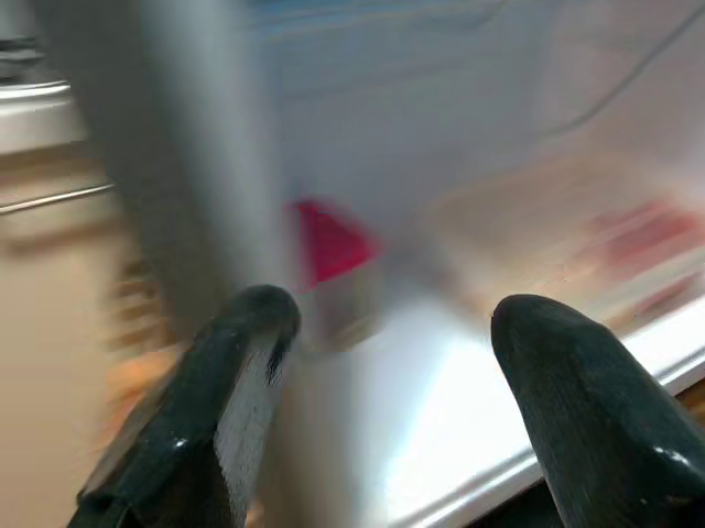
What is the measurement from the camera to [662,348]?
273 millimetres

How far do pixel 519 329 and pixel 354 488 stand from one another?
13.1 cm

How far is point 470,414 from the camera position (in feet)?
0.82

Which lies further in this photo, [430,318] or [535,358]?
[430,318]

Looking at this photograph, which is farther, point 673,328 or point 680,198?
point 680,198

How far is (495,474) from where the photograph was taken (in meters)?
0.22

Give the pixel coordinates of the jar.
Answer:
(329, 259)

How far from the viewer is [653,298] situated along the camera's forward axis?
0.30 metres

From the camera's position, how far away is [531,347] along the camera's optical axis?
0.08 meters

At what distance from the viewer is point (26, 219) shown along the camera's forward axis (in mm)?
462

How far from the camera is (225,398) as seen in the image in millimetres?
63

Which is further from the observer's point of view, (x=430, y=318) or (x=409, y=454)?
(x=430, y=318)

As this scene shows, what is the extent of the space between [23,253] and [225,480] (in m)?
0.54

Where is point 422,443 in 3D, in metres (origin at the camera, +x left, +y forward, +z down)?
(-0.034, 0.238, 0.096)

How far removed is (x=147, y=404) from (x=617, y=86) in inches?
17.96

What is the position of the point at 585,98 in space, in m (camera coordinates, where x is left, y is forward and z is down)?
(-0.208, 0.405, -0.153)

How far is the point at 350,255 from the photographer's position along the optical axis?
26.3 cm

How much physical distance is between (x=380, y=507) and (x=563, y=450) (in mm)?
167
